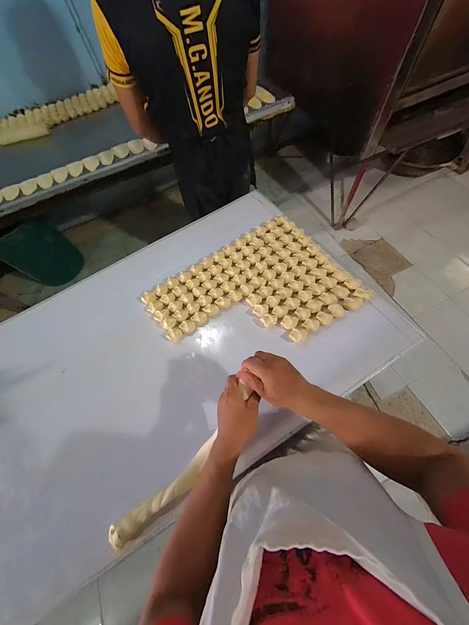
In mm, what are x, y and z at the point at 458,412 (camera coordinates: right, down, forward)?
(1214, 543, 1251)

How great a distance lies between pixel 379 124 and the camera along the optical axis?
1.188 meters

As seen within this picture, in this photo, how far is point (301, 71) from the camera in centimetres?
191.2

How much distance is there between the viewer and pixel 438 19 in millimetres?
881

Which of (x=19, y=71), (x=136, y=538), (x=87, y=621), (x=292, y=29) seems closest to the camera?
(x=136, y=538)

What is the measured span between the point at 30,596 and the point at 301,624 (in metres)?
0.680

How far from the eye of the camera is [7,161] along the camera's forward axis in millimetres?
1303

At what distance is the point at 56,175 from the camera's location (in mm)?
1131

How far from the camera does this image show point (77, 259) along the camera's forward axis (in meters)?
2.143

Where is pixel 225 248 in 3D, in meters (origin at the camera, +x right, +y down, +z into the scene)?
(-0.033, -0.224, 0.810)

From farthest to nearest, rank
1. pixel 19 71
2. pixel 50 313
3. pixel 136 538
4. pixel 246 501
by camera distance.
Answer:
pixel 19 71, pixel 50 313, pixel 136 538, pixel 246 501

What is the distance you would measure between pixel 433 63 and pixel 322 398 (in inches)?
65.68

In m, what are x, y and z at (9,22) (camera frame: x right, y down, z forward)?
(-1.184, -1.526, 1.214)

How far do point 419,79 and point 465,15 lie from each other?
0.201m

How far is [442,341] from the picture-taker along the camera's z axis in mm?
1443

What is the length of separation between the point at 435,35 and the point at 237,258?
136.5cm

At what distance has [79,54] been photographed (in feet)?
4.490

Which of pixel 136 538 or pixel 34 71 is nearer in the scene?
pixel 136 538

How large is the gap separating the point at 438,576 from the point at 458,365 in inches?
61.72

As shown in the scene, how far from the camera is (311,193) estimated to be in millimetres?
2119

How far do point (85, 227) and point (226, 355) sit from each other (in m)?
2.106

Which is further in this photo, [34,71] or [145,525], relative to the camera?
[34,71]

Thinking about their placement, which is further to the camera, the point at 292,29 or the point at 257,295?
the point at 292,29
